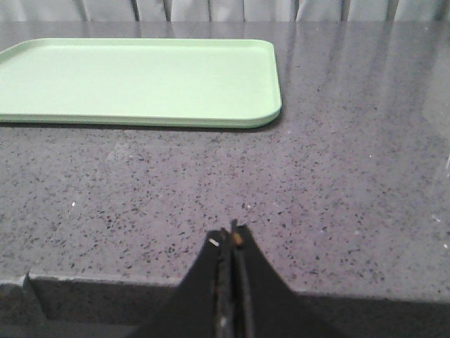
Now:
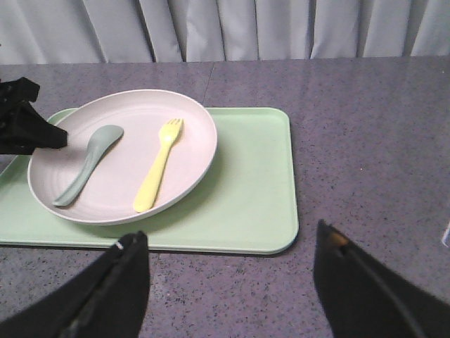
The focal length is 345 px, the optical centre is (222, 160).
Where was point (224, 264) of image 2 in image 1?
[198, 137]
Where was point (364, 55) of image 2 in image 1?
[349, 20]
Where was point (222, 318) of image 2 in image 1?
[192, 172]
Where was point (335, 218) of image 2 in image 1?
[322, 108]
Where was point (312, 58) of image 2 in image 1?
[297, 20]
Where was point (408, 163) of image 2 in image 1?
[396, 76]
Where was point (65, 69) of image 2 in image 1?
[45, 23]
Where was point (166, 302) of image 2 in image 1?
[127, 161]
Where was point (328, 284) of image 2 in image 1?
on the gripper
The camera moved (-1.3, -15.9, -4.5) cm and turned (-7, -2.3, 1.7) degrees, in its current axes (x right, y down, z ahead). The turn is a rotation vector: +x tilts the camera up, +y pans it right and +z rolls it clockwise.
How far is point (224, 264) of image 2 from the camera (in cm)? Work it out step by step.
Same point in image 1: (198, 137)
Lens distortion: small
Corrected for the turn = (198, 137) rotated by (7, 2.3, -1.7) degrees = (210, 95)
Parallax in y = 95 − 264 = -169 px
Pixels from centre = 95 − 160 = -65 px
Depth = (focal length × move down − pixels from centre × move ahead) / parallax = (345 × (-15.9) − (-65) × (-4.5)) / (-169) = (-5485.5 − 292.5) / (-169) = -5778 / (-169) = 34.2 cm
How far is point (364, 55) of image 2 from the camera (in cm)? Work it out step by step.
Same point in image 1: (349, 20)
Lens distortion: small
Corrected for the turn = (349, 20) rotated by (7, 2.3, -1.7) degrees = (368, -39)
Parallax in y = -39 − 55 = -94 px
Pixels from centre = -39 − 160 = -199 px
Depth = (focal length × move down − pixels from centre × move ahead) / parallax = (345 × (-15.9) − (-199) × (-4.5)) / (-94) = (-5485.5 − 895.5) / (-94) = -6381 / (-94) = 67.9 cm
